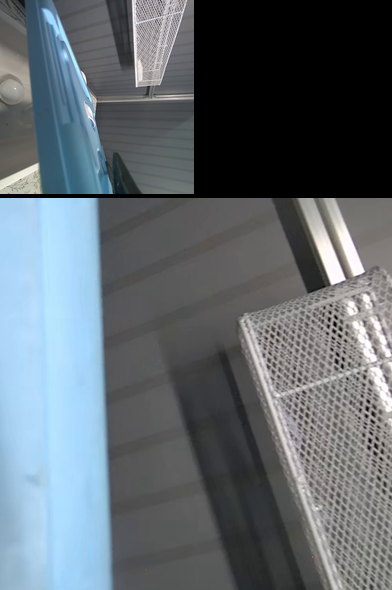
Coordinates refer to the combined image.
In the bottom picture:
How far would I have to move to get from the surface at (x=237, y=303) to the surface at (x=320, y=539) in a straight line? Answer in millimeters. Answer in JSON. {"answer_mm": 239}
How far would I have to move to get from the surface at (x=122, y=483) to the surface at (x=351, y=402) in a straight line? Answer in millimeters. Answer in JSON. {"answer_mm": 249}
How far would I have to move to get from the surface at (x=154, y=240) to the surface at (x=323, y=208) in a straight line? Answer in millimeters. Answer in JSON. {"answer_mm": 169}
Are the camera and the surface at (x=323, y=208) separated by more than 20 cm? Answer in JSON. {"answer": true}
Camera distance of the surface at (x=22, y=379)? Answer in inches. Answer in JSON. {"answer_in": 2.1}
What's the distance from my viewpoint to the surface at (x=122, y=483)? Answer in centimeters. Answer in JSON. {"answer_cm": 52.9}
